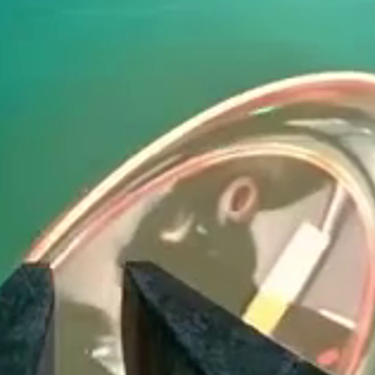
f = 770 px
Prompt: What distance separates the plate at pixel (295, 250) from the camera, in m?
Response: 0.181 m.

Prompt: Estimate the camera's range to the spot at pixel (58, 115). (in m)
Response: 0.117 m.

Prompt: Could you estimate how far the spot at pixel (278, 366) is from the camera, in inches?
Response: 3.0 in.

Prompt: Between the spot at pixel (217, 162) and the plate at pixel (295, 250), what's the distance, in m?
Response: 0.040 m.

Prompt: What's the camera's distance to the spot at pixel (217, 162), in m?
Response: 0.150 m.

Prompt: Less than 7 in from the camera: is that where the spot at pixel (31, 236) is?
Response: Yes.

